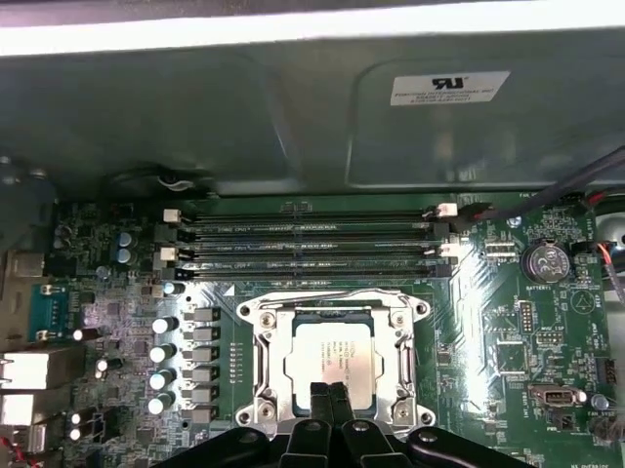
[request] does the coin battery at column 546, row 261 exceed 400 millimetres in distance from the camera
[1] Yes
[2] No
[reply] [2] No
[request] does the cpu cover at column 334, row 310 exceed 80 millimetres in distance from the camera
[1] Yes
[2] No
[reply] [1] Yes
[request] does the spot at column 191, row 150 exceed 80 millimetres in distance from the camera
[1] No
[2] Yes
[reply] [2] Yes
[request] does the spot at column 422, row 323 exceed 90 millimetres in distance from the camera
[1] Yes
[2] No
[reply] [1] Yes
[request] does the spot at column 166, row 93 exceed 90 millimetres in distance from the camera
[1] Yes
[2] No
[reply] [1] Yes
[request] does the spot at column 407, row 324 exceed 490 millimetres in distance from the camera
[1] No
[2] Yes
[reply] [1] No
